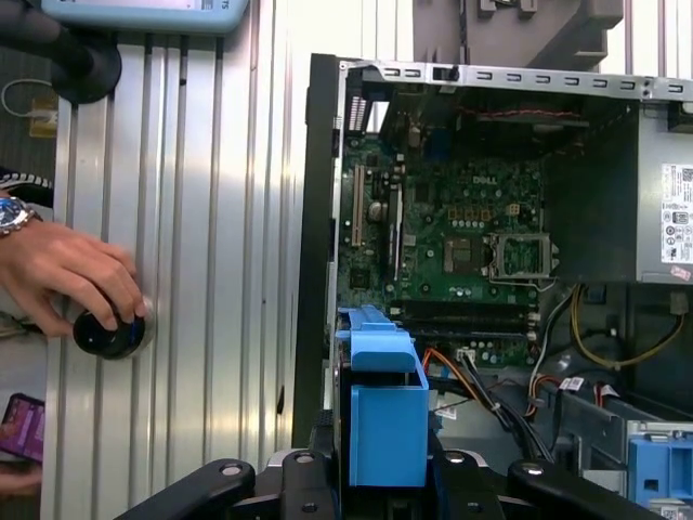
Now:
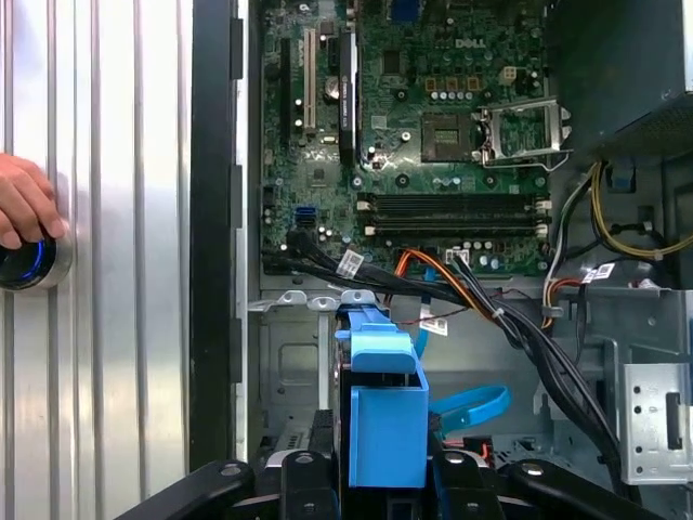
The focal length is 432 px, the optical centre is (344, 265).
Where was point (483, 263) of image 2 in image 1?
[485, 358]
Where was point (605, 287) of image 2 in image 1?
[576, 398]
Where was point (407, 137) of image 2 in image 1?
[431, 254]
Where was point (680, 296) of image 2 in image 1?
[624, 424]
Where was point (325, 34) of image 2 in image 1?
[370, 166]
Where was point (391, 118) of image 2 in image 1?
[419, 237]
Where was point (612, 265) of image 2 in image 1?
[582, 380]
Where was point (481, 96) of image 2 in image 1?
[491, 223]
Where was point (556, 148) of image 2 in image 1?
[546, 276]
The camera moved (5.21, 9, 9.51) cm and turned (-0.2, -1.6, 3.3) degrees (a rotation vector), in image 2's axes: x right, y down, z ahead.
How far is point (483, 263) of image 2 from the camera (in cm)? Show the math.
In image 1: (485, 358)
Lens distortion: small
Without the rotation = (485, 358) rotated by (0.2, 1.6, -3.3) degrees = (504, 349)
Parallax in y = 349 - 263 = 86 px
Pixels from centre = 349 - 265 = 84 px
Depth = (focal length · move down - pixels from centre · move ahead) / parallax = (432 · 9 - 84 · 9.51) / 86 = (3888 - 798.84) / 86 = 3089.16 / 86 = 35.9 cm
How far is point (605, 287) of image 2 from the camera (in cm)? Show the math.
In image 1: (576, 398)
Lens distortion: small
Without the rotation = (576, 398) rotated by (0.2, 1.6, -3.3) degrees = (599, 384)
Parallax in y = 384 - 287 = 97 px
Pixels from centre = 384 - 265 = 119 px
Depth = (focal length · move down - pixels from centre · move ahead) / parallax = (432 · 9 - 119 · 9.51) / 97 = (3888 - 1131.69) / 97 = 2756.31 / 97 = 28.4 cm
